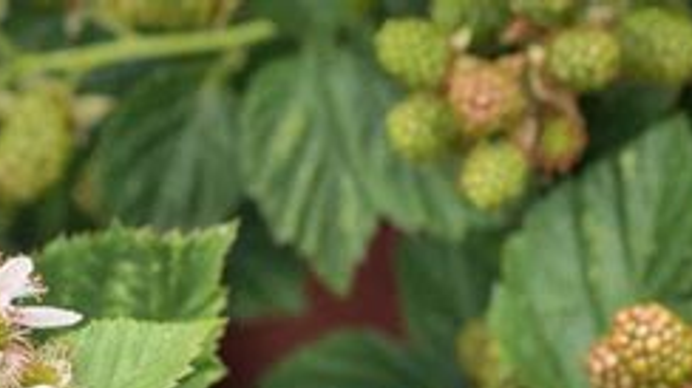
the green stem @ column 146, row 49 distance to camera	67.0 centimetres.
